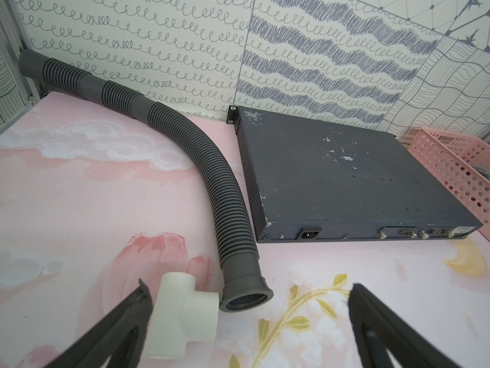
What lateral correction lines the TCP up with the white pipe fitting at [185, 313]?
1: right: 5.9 cm 2: left: 5.9 cm
=> 2
From the hand camera, give the white pipe fitting at [185, 313]'s vertical offset from the gripper centerline.
1: down: 9.6 cm 2: up: 9.6 cm
=> 1
Question for the scene: gripper goes 10 cm ahead in its facing direction — is the white pipe fitting at [185, 313] still beyond it?
1: No 2: Yes
=> 1
